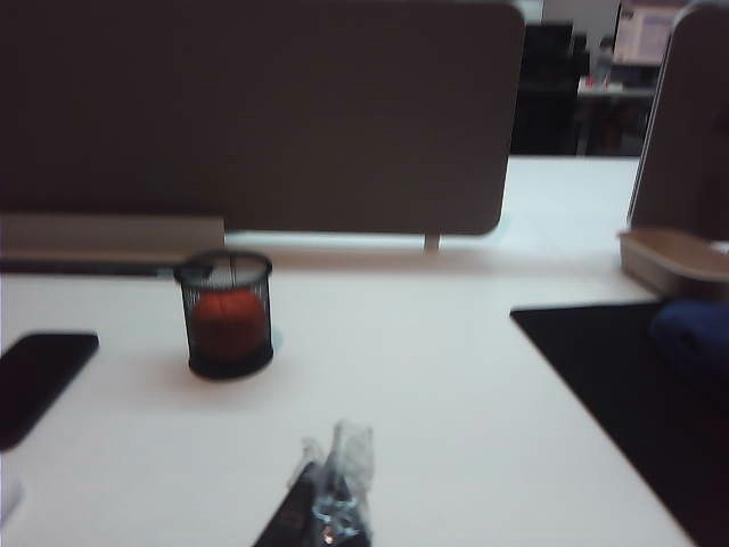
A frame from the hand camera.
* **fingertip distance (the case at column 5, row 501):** 38.3 centimetres
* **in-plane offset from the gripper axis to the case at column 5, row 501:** 25.1 centimetres left / 24.4 centimetres down
